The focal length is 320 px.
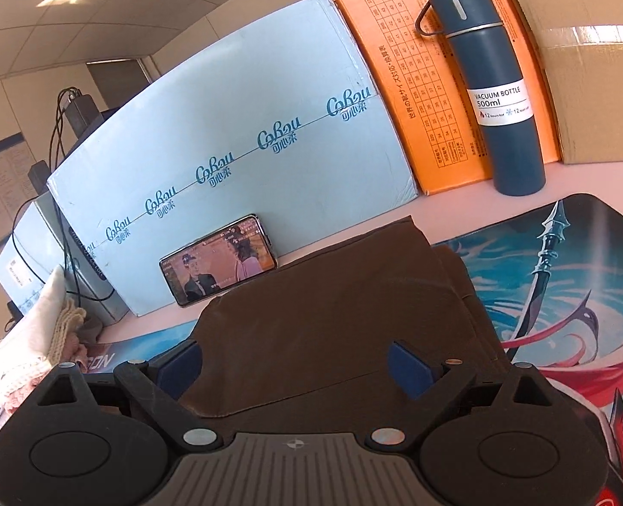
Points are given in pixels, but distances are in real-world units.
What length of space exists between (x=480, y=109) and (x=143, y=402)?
13.23 inches

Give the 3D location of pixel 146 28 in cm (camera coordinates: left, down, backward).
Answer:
(178.6, -256.1, -258.7)

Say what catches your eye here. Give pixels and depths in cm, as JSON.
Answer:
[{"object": "orange box", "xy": [433, 89], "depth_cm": 30.6}, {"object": "mat", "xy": [561, 282], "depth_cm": 16.7}, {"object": "phone", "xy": [218, 265], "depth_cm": 39.0}, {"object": "light blue box", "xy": [240, 124], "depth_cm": 33.4}, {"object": "blue vacuum bottle", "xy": [497, 89], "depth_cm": 23.4}]

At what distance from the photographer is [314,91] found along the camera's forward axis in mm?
320

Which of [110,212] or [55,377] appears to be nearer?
[55,377]

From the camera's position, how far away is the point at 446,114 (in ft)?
1.040

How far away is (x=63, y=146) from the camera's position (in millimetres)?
2041

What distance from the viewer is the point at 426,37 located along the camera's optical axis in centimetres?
27.6

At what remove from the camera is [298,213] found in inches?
15.08

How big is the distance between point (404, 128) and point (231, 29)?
13.197 feet

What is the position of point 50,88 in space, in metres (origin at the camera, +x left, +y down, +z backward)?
(2.390, -1.594, -1.934)

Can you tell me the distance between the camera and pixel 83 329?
45.2 cm

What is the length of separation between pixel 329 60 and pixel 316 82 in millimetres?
30

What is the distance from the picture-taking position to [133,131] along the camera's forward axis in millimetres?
330

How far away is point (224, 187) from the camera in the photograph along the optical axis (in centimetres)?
36.5

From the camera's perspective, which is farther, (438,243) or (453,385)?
(438,243)

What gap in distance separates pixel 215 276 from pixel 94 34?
3.289 meters

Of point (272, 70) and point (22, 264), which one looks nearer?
point (272, 70)
